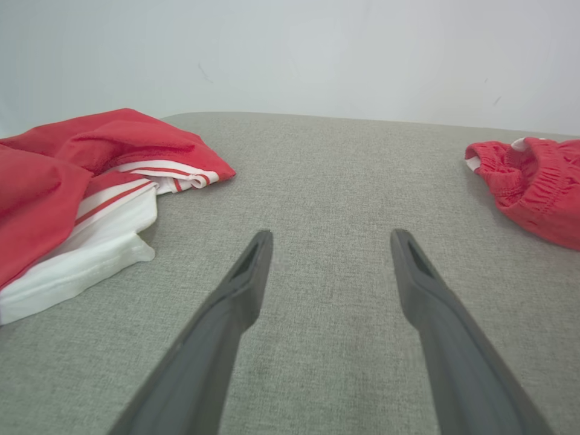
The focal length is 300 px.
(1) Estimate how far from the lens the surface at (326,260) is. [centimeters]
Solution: The depth is 20.9 centimeters.
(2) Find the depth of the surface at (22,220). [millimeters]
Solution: Roughly 216 millimeters from the viewpoint.
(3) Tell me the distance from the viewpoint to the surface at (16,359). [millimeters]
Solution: Looks like 181 millimeters.
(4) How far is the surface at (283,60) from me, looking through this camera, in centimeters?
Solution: I'd say 61.6 centimeters.
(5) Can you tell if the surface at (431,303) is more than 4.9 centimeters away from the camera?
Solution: Yes
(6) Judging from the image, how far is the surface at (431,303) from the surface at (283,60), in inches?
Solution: That's roughly 25.4 inches.
